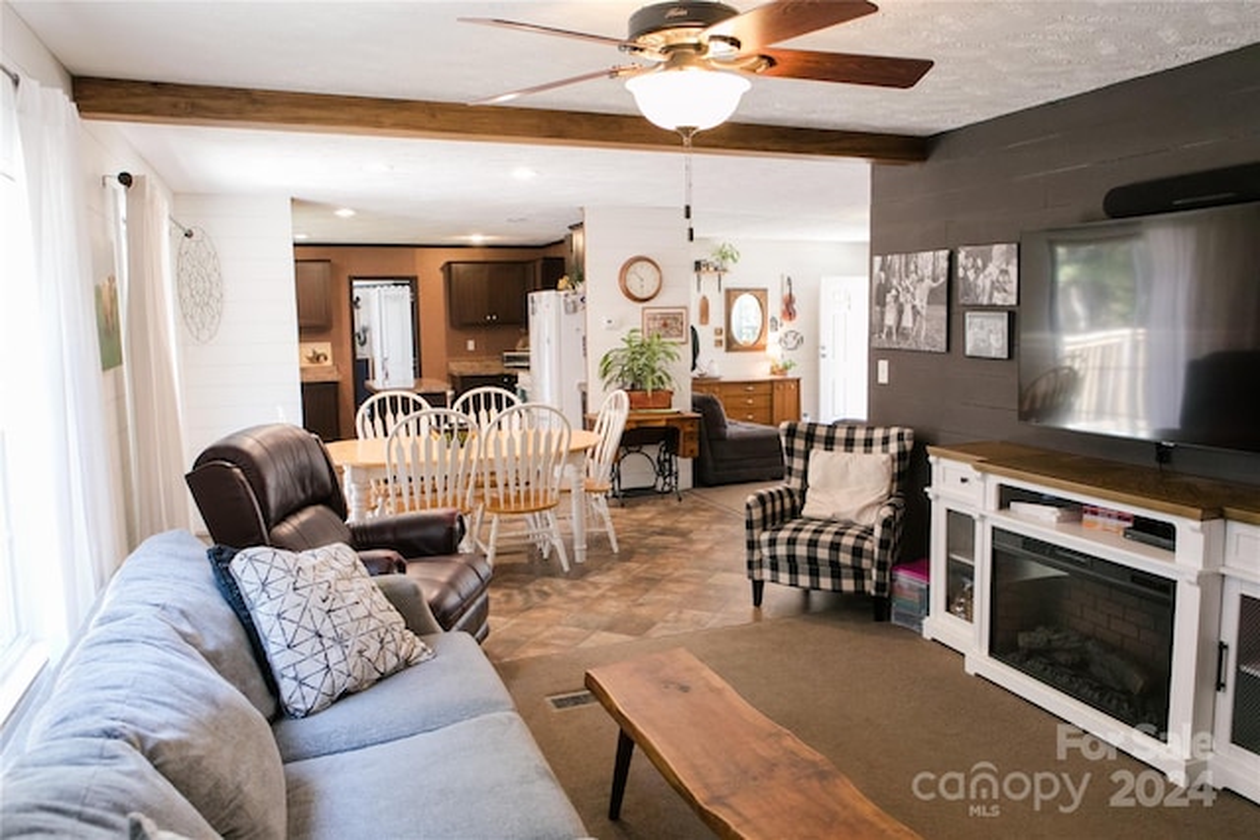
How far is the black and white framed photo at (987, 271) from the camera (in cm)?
403.9
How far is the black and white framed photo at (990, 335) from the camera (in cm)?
407.2
